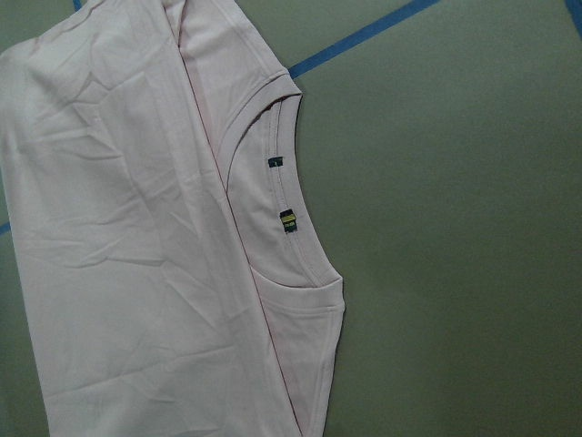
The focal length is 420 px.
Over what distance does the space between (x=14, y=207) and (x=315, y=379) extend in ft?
1.306

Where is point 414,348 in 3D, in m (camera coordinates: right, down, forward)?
(0.089, 0.095, 0.305)

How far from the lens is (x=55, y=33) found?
0.467 m

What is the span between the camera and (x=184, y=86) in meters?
0.390

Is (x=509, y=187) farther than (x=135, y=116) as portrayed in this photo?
No

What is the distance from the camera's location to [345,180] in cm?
32.9

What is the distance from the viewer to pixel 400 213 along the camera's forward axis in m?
0.311

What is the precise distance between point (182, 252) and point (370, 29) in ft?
0.812

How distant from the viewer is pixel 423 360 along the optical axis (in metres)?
0.302

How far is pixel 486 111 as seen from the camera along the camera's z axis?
289mm

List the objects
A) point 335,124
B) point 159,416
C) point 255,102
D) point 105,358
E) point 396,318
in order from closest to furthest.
1. point 396,318
2. point 335,124
3. point 255,102
4. point 159,416
5. point 105,358

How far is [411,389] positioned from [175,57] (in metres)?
0.348

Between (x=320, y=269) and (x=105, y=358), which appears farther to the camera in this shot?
(x=105, y=358)

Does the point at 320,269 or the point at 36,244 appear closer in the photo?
the point at 320,269

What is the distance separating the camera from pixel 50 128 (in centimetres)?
46.6

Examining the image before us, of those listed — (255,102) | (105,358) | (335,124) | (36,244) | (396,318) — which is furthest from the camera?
(36,244)

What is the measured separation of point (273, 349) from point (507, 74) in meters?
0.270

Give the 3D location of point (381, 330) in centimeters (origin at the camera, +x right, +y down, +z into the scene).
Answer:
(6.7, 8.5, 31.5)

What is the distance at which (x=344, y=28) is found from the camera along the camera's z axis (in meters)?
0.332

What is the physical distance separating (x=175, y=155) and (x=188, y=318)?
15.0 centimetres

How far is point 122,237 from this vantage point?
16.43 inches

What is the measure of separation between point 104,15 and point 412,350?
1.438 feet

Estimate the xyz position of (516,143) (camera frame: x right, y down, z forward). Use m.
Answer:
(0.150, -0.049, 0.281)
